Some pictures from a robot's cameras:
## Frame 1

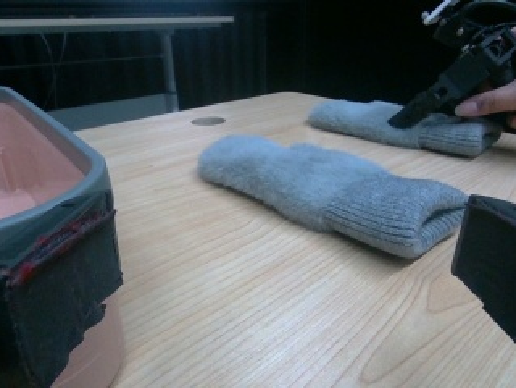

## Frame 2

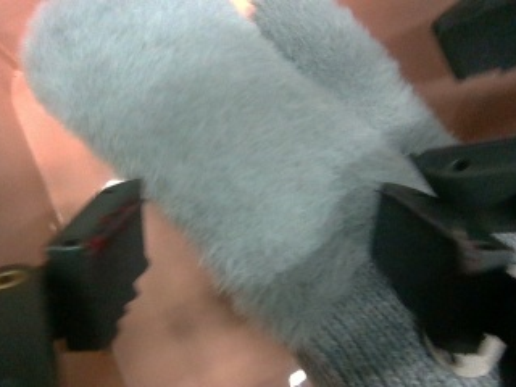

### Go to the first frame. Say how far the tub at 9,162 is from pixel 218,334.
Approx. 24.6cm

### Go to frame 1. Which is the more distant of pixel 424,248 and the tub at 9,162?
The tub at 9,162

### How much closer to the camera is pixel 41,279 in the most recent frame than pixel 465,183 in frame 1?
25.5cm

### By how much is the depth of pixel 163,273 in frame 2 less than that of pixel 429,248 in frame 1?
6.5cm

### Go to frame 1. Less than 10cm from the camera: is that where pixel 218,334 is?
No

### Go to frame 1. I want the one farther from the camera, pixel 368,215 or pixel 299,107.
Pixel 299,107

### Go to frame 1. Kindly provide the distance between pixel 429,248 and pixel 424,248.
Approx. 1.0cm

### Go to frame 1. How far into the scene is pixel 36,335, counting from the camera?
Approx. 5.7cm

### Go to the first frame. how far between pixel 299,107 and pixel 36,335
Approx. 56.5cm

